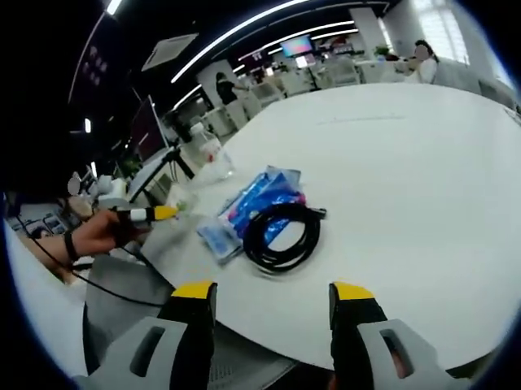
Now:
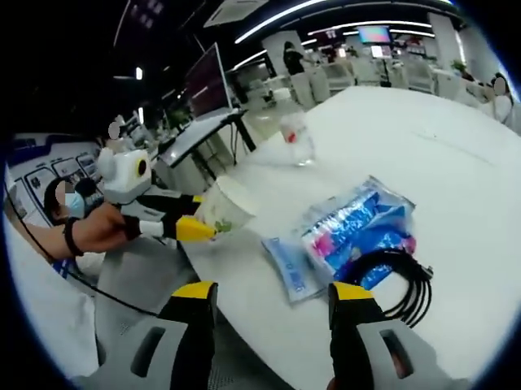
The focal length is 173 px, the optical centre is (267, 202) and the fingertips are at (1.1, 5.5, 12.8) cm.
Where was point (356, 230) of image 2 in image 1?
[252, 199]
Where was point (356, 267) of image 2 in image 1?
[255, 223]
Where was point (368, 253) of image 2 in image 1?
[262, 210]
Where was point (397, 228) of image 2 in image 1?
[286, 190]
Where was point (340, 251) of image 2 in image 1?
[240, 214]
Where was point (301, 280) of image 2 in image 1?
[224, 247]
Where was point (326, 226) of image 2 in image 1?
[234, 205]
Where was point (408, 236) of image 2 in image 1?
[297, 194]
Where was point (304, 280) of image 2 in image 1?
[226, 247]
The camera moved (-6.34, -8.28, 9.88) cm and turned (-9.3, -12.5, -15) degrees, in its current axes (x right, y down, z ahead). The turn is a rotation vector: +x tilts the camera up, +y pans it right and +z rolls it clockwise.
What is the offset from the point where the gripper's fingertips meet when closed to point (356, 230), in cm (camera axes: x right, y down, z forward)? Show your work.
Same point in image 1: (252, 199)
Lens distortion: too large to triangulate
Depth ≈ 18.8 cm
Right of the camera ≈ 10.8 cm
Down from the camera ≈ 3.4 cm
From the fingertips = (right, down, depth) − fingertips = (10.8, 3.4, 18.8) − (1.1, 5.5, 12.8) = (9.7, -2.1, 6.0) cm
Between the fingers? no
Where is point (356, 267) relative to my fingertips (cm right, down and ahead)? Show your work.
Same point in image 1: (255, 223)
Lens distortion: too large to triangulate
Depth ≈ 16.2 cm
Right of the camera ≈ 9.7 cm
Down from the camera ≈ 7.1 cm
From the fingertips = (right, down, depth) − fingertips = (9.7, 7.1, 16.2) − (1.1, 5.5, 12.8) = (8.6, 1.6, 3.4) cm
Between the fingers? no
